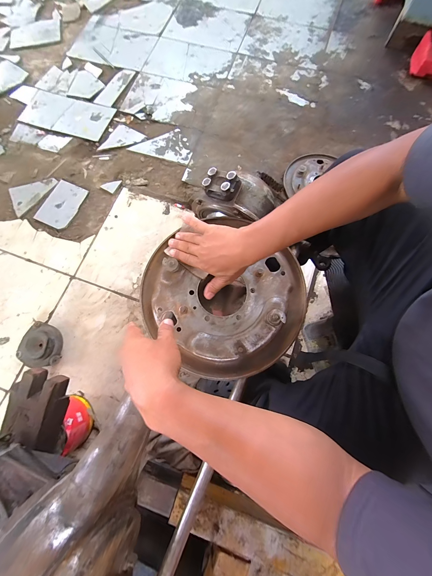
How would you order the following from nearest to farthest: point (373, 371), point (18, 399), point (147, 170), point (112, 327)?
1. point (373, 371)
2. point (18, 399)
3. point (112, 327)
4. point (147, 170)

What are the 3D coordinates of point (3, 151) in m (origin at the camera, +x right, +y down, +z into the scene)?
(-0.889, -0.572, 0.969)

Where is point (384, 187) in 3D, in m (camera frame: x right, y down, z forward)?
(0.195, -0.116, 0.267)

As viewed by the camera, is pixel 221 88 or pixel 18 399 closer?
pixel 18 399

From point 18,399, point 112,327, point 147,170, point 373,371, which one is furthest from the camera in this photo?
point 147,170

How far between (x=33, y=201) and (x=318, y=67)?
1365mm

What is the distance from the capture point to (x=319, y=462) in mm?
224

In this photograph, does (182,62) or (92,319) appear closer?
(92,319)

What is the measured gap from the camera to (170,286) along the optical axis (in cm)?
43.8

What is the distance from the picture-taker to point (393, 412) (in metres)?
0.315

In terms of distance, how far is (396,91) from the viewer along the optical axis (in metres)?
0.989

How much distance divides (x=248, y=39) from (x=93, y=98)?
788mm

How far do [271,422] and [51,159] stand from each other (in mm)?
1228

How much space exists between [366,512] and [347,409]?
0.139m

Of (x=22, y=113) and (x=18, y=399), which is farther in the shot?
(x=22, y=113)

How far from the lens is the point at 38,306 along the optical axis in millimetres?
797

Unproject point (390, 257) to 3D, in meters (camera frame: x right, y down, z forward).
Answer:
(0.318, -0.056, 0.421)

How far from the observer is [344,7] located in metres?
1.130

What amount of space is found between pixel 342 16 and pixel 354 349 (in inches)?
64.41

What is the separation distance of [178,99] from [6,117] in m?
0.751

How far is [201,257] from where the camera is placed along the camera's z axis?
40.0cm

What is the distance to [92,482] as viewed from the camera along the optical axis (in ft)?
1.190

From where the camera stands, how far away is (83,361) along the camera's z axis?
0.743 meters
